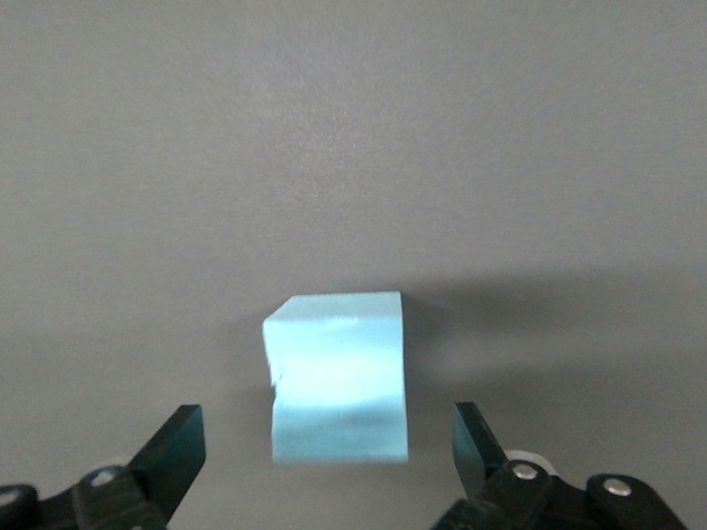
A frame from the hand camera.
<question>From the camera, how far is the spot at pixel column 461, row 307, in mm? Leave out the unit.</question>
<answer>225</answer>
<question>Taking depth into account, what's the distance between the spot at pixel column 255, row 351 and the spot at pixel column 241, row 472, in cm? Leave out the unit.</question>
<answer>7.4</answer>
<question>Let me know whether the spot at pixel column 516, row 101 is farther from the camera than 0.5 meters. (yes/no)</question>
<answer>no</answer>
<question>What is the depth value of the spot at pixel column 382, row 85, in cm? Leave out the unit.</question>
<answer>21.4</answer>
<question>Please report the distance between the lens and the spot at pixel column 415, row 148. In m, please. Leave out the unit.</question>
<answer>0.217</answer>
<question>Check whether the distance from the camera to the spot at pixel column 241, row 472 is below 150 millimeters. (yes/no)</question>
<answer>no</answer>
